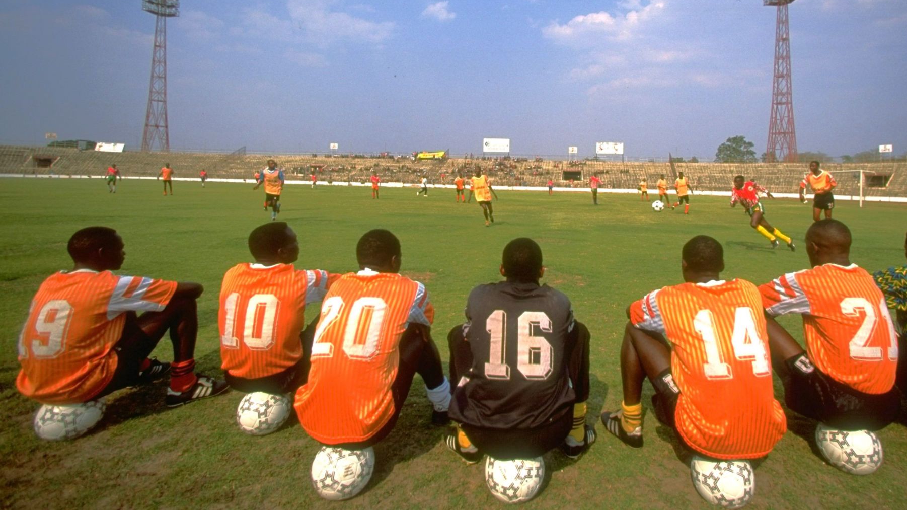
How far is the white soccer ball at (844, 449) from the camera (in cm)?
280.5
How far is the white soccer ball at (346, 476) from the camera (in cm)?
257.4
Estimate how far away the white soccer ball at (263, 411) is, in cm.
317.8
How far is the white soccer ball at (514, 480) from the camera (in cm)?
253.3
